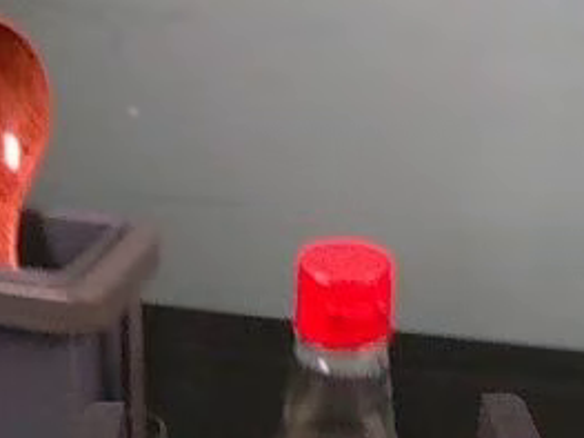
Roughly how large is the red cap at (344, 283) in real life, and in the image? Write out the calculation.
Actual size ≈ 3.2 cm
Edge pixels: (344, 241), (344, 347)
Apparent size = 347 − 241 = 106 px
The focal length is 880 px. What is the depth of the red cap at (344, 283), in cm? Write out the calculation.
Distance = focal length × actual size / apparent size = 880 × 3.2 / 106 = 26.6 cm
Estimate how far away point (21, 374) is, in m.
0.276
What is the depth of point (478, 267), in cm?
85.2
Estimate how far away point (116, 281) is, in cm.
26.7
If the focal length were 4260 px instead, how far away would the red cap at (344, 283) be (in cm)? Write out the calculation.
Distance = focal length × actual size / apparent size = 4260 × 3.2 / 106 = 128.6 cm
